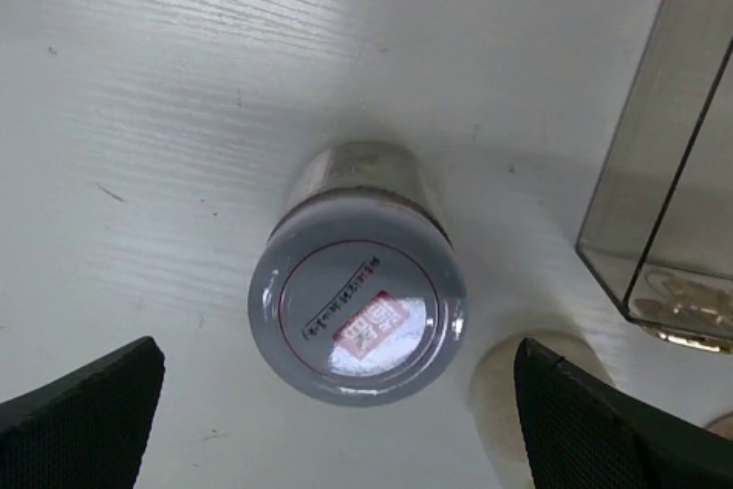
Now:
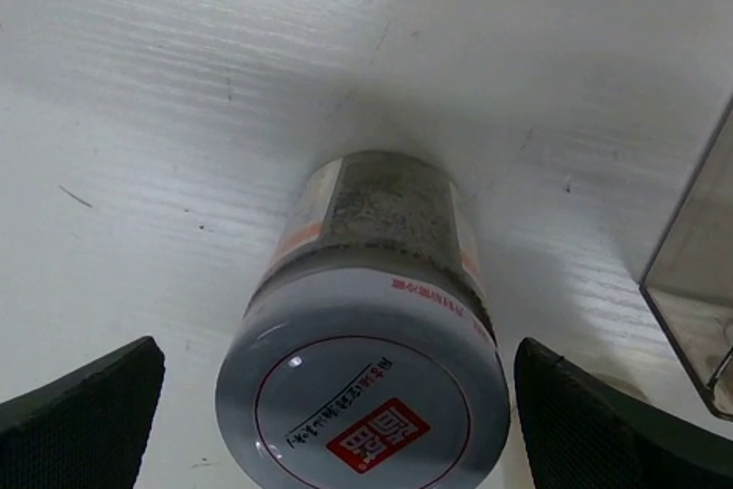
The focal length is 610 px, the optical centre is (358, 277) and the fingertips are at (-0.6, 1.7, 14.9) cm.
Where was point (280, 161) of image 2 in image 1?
[280, 154]
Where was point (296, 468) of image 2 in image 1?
[309, 357]
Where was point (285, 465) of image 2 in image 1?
[301, 355]
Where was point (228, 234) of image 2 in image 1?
[236, 217]
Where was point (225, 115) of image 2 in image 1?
[235, 119]
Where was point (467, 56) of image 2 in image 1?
[425, 65]
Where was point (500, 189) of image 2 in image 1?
[458, 171]
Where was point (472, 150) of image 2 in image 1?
[433, 139]
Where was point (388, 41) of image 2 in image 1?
[363, 56]
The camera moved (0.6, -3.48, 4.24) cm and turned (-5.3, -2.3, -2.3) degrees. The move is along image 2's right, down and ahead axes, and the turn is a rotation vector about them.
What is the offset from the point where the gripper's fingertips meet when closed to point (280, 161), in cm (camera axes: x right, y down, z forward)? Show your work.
In image 1: (280, 154)
Lens distortion: small
With the camera's turn undone = (280, 154) rotated by (5.3, 2.3, 2.3) degrees = (309, 92)
Shift in y = 92 − 161 = -69 px
Pixels from centre = 92 − 277 = -185 px
Depth = (focal length × move down − pixels from centre × move ahead) / shift = (610 × (-3.48) − (-185) × 4.24) / (-69) = (-2122.8 − (-784.4)) / (-69) = -1338.4 / (-69) = 19.4 cm
Right of the camera = (x − centre x) × depth / focal length = (280 − 358) × 19.4 / 610 = -2.5 cm
Down from the camera = (y − centre y) × depth / focal length = (161 − 277) × 19.4 / 610 = -3.7 cm
Offset = (right, down, depth) − fingertips = (-2.5, -3.7, 19.4) − (-0.6, 1.7, 14.9) = (-1.9, -5.4, 4.5) cm
Between the fingers? no
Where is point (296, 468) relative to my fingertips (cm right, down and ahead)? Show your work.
In image 1: (309, 357)
Lens distortion: small
With the camera's turn undone = (309, 357) rotated by (5.3, 2.3, 2.3) degrees = (332, 298)
Shift in y = 298 − 468 = -170 px
Pixels from centre = 298 − 277 = 21 px
Depth = (focal length × move down − pixels from centre × move ahead) / shift = (610 × (-3.48) − 21 × 4.24) / (-170) = (-2122.8 − 89.04) / (-170) = -2211.84 / (-170) = 13.0 cm
Right of the camera = (x − centre x) × depth / focal length = (296 − 358) × 13.0 / 610 = -1.3 cm
Down from the camera = (y − centre y) × depth / focal length = (468 − 277) × 13.0 / 610 = 4.1 cm
Offset = (right, down, depth) − fingertips = (-1.3, 4.1, 13.0) − (-0.6, 1.7, 14.9) = (-0.7, 2.4, -1.9) cm
Between the fingers? maybe
